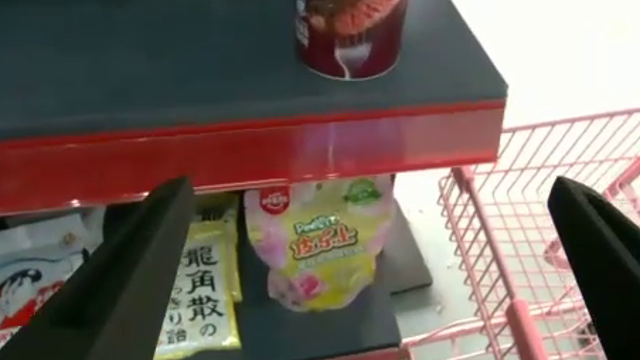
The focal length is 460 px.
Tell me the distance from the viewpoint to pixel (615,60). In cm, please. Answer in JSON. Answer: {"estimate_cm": 207.9}
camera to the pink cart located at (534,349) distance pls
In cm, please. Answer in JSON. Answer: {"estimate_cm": 38.2}
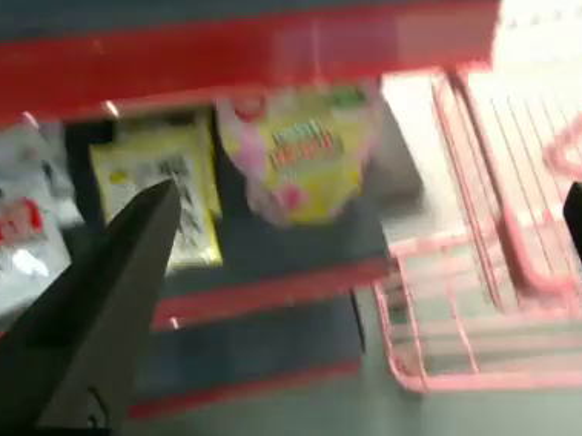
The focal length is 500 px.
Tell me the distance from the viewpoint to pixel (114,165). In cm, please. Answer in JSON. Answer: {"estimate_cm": 65.8}
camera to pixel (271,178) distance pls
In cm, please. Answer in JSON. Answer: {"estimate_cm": 56.9}
